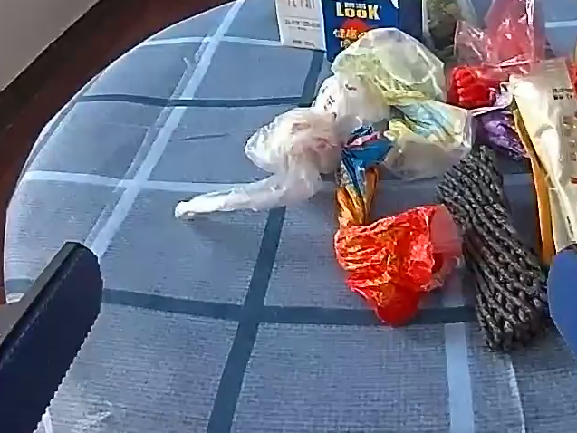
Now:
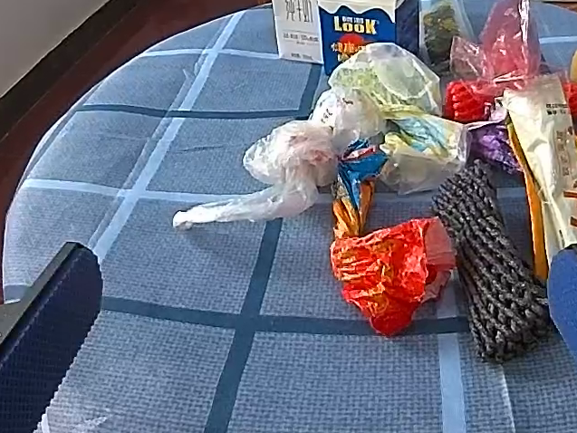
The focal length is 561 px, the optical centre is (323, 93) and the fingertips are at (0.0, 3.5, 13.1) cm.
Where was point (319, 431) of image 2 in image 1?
[325, 424]
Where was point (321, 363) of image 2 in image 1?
[325, 354]
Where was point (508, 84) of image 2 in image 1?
[513, 69]
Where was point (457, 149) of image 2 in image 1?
[463, 134]
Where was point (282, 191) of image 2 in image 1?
[285, 179]
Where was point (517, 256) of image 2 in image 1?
[525, 244]
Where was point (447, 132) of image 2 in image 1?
[452, 118]
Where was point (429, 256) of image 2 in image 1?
[435, 244]
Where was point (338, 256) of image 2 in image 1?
[342, 245]
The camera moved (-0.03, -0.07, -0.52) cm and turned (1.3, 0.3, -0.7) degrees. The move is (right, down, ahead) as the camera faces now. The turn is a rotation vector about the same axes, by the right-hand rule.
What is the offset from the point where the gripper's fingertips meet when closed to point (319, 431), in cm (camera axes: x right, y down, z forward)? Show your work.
Match in image 1: (325, 424)
Lens distortion: too large to triangulate
Depth by eye: about 21.6 cm
Right of the camera: about -0.2 cm
Down from the camera: about 15.0 cm
Offset = (right, down, depth) - fingertips = (-0.2, 15.0, 21.6) - (0.0, 3.5, 13.1) = (-0.2, 11.5, 8.5) cm
Would the fingertips close on that exact spot? no
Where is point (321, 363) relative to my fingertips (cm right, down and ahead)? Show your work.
Match in image 1: (325, 354)
Lens distortion: too large to triangulate
Depth by eye: about 25.4 cm
Right of the camera: about -0.1 cm
Down from the camera: about 13.3 cm
Offset = (right, down, depth) - fingertips = (-0.1, 13.3, 25.4) - (0.0, 3.5, 13.1) = (-0.1, 9.8, 12.3) cm
Would the fingertips close on that exact spot? no
